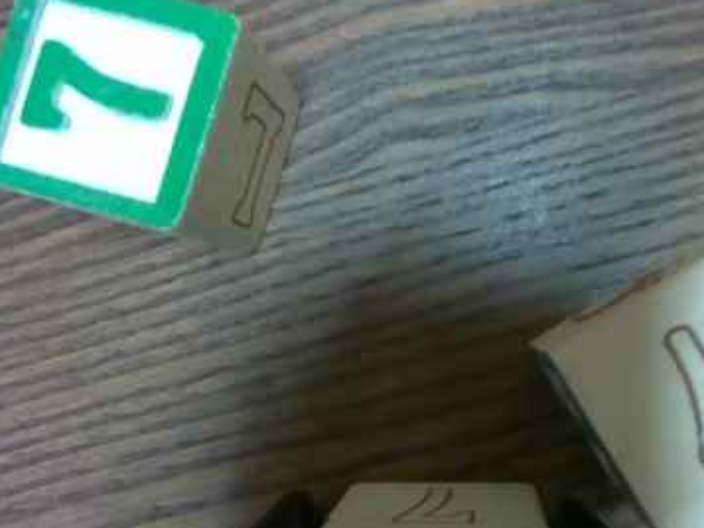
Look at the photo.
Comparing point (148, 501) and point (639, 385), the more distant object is point (148, 501).
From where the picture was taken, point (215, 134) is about 87 millimeters away.
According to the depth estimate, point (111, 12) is 88 millimeters from the camera.
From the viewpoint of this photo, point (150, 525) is 113 millimeters away.
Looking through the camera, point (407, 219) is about 109 millimeters away.
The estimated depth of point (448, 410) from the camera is 105 millimeters.
